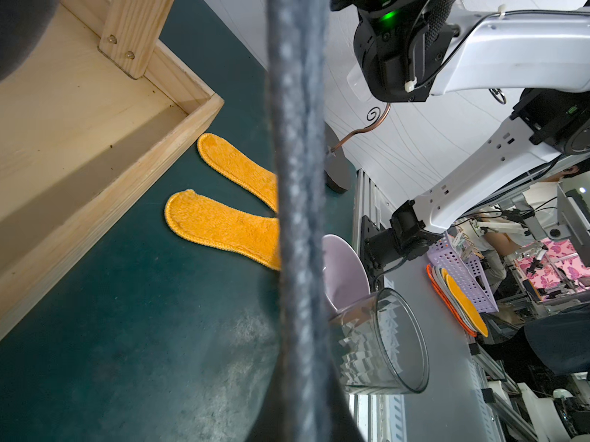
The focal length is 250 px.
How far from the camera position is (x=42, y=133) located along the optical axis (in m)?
0.226

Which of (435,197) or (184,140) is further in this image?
(435,197)

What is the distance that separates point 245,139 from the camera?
1.399ft

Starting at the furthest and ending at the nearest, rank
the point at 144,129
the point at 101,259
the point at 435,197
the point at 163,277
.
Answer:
1. the point at 435,197
2. the point at 144,129
3. the point at 163,277
4. the point at 101,259

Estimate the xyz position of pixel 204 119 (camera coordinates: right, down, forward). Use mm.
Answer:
(-110, -117, 306)

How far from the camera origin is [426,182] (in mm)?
736

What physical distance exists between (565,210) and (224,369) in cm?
87.3

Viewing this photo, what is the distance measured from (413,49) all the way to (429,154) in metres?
0.573

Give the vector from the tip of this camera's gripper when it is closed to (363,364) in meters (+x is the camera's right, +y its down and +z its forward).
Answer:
(0.055, 0.068, 0.118)

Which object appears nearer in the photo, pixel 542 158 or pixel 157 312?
pixel 157 312

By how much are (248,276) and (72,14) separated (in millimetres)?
359

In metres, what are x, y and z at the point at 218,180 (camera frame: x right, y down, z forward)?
(-0.104, -0.053, 0.345)

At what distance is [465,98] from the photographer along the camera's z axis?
581 millimetres

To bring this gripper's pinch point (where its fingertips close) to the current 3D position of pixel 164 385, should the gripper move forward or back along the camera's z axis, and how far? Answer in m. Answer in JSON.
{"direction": "forward", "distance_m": 0.114}

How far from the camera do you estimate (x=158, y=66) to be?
318 mm

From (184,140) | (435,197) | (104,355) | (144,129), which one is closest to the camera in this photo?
(104,355)

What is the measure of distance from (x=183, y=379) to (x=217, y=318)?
5.5cm

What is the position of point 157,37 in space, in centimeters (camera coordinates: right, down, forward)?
(-16.2, -20.4, 29.6)

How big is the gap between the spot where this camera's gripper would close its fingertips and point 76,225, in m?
0.173

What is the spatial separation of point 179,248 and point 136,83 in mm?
213

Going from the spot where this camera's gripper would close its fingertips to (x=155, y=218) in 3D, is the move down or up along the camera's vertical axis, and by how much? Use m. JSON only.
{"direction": "up", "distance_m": 0.050}

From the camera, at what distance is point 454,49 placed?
203 millimetres

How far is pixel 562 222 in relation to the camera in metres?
0.660

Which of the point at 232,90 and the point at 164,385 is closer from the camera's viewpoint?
the point at 164,385

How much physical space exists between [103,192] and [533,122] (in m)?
0.489

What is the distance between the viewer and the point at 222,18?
0.569 meters

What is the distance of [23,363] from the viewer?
0.552 feet
